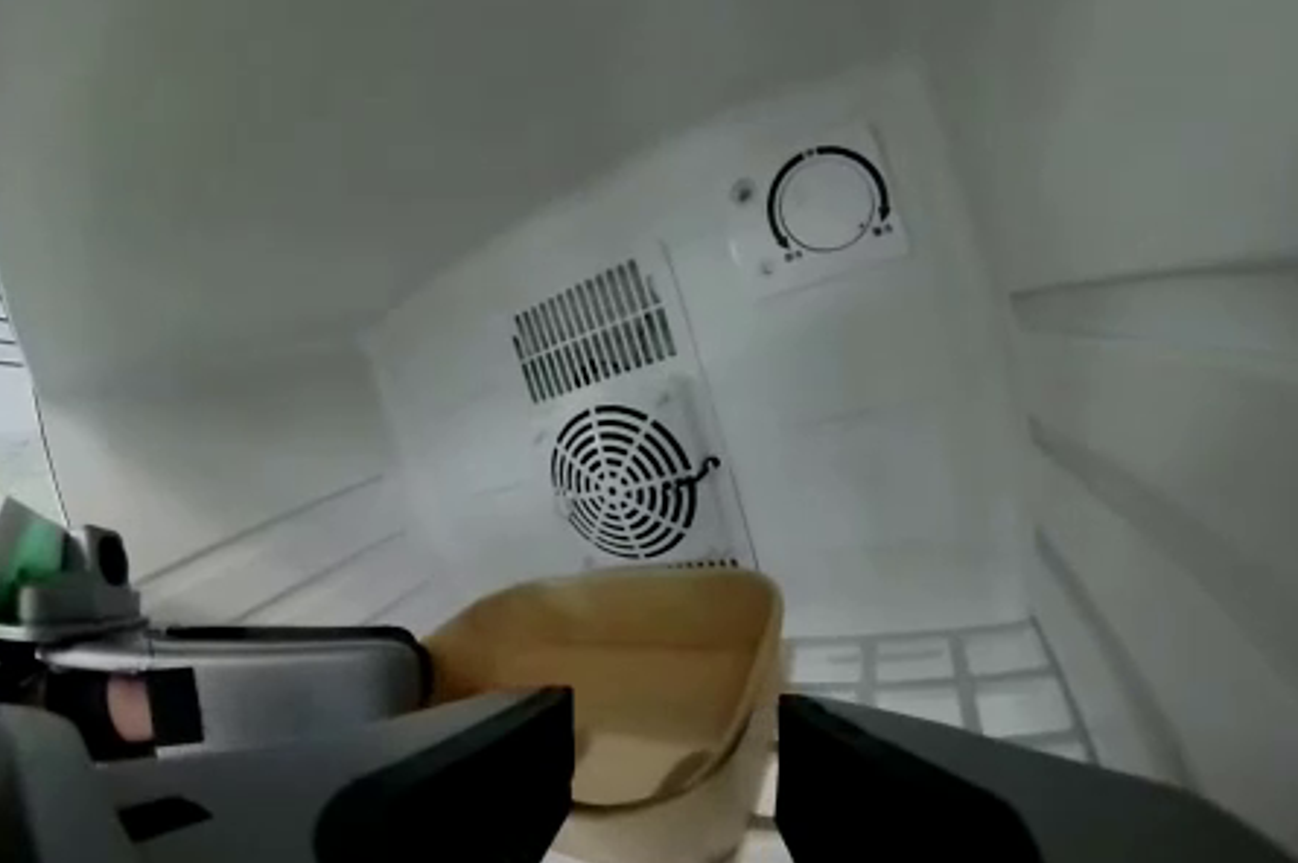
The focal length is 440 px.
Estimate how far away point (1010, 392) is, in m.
0.135
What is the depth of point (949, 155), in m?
0.117
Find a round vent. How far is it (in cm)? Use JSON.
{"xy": [625, 476], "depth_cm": 20.2}
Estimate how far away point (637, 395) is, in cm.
19.6
